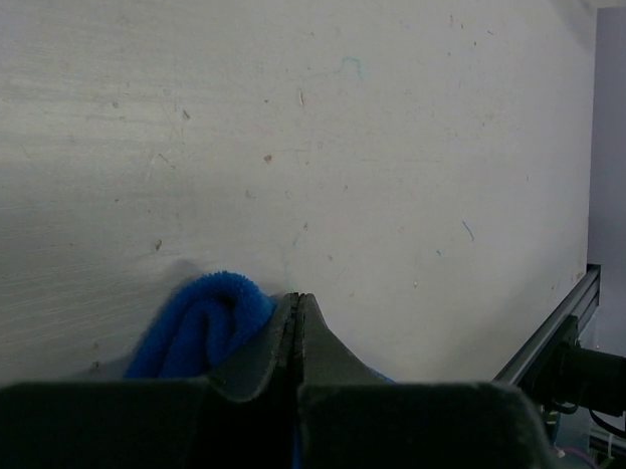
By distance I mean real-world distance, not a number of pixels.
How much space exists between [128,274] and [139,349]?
0.88 inches

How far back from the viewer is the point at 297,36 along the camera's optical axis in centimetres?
14.9

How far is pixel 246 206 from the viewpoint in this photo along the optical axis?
5.39 inches

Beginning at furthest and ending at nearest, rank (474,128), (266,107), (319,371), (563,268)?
(563,268), (474,128), (266,107), (319,371)

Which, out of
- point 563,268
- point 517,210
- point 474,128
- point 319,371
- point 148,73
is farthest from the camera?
point 563,268

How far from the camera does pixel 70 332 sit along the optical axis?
0.330ft

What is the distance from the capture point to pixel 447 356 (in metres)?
0.258

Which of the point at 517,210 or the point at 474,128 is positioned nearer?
the point at 474,128

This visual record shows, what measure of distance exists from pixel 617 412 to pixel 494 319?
0.204 meters

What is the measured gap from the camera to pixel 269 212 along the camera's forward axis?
0.144 m

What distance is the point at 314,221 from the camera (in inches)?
6.34

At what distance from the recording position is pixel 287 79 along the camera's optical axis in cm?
14.7

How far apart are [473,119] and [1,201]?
262 mm

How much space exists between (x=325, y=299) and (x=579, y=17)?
51.7 cm

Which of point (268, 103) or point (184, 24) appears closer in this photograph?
point (184, 24)

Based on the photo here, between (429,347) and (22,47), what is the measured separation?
0.233m

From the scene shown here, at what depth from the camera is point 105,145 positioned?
0.341ft

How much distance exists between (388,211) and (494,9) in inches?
7.78

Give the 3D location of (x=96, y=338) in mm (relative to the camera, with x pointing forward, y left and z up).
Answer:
(105, 58, -28)

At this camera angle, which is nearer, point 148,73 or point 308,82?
point 148,73

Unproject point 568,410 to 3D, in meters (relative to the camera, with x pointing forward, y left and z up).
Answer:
(0.415, -0.279, -0.192)

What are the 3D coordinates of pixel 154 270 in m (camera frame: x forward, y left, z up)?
(0.115, 0.046, -0.011)

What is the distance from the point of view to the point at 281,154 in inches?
5.79
